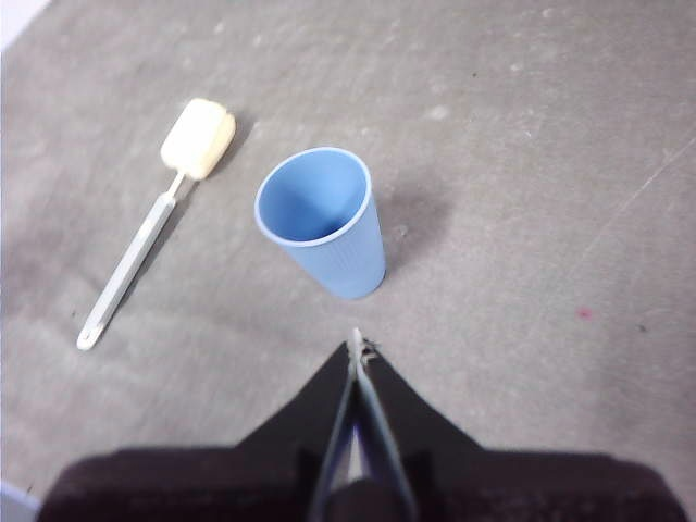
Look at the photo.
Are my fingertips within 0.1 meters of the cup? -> No
